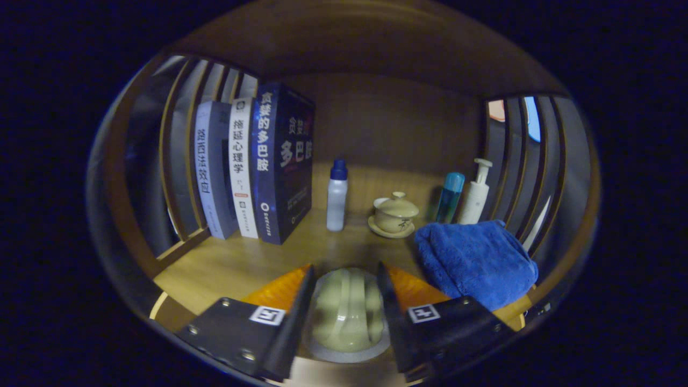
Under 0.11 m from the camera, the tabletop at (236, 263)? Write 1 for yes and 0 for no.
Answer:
0
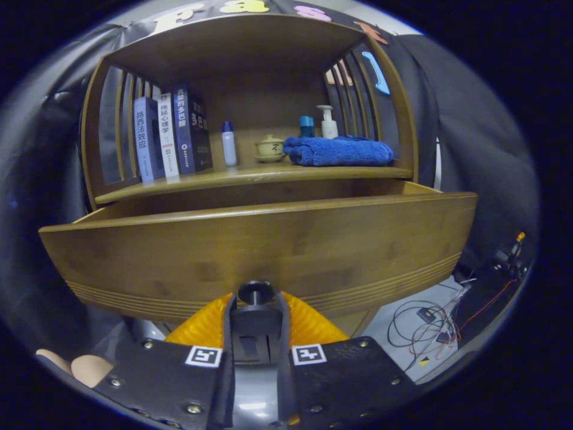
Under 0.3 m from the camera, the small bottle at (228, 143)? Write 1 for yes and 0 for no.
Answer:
0
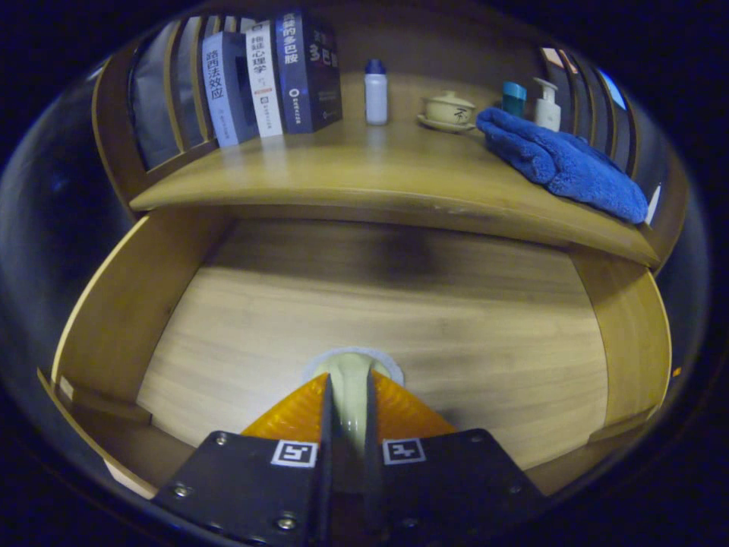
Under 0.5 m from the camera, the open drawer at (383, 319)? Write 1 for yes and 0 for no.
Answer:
1
